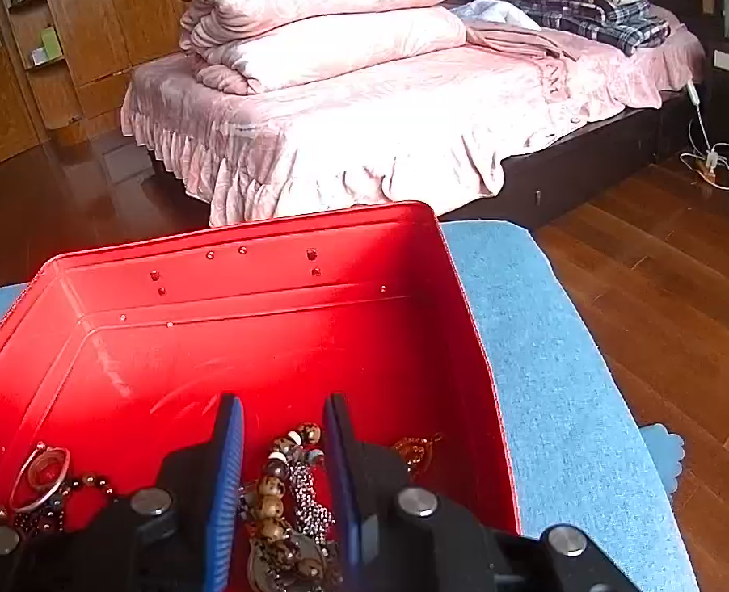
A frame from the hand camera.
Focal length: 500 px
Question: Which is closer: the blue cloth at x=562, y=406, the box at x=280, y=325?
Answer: The blue cloth is closer.

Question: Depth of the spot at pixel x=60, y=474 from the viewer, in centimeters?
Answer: Roughly 21.0 centimeters.

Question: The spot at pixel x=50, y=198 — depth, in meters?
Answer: Depth: 2.171 meters.

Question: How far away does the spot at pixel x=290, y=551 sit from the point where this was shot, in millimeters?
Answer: Roughly 166 millimeters from the viewpoint.

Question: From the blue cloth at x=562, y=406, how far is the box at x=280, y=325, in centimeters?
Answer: Straight line: 17.6 centimeters.

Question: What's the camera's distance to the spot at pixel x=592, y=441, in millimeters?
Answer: 219 millimeters from the camera.

